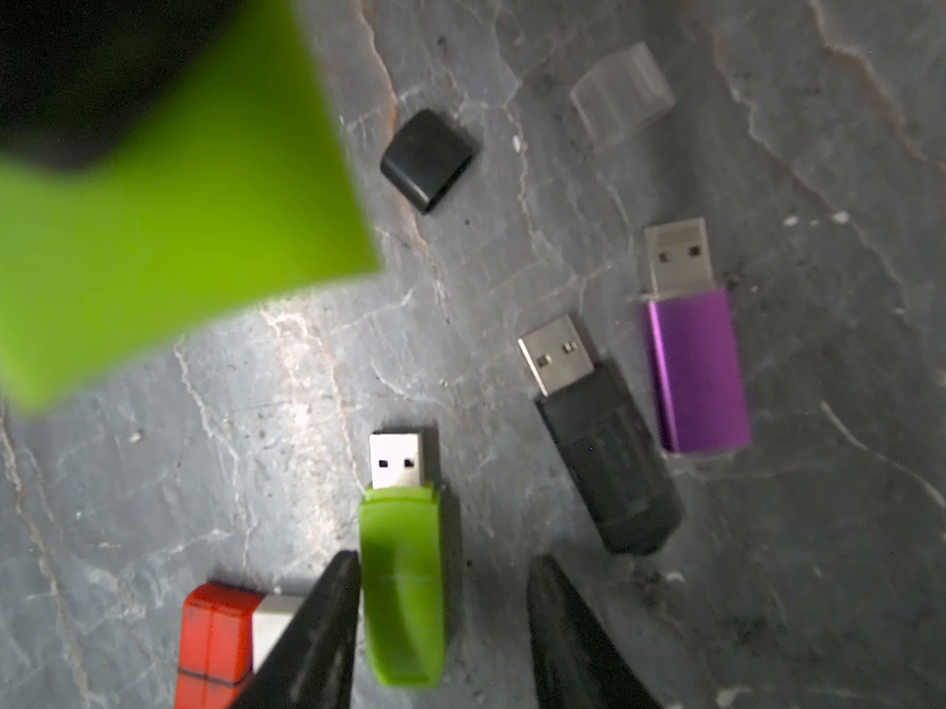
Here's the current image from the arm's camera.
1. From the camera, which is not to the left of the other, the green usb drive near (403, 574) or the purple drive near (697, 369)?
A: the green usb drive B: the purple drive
B
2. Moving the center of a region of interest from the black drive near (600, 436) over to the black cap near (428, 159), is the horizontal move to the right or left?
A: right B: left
B
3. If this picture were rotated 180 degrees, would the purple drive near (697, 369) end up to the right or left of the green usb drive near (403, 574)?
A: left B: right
A
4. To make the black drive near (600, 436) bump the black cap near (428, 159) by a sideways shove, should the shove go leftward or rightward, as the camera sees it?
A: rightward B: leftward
B
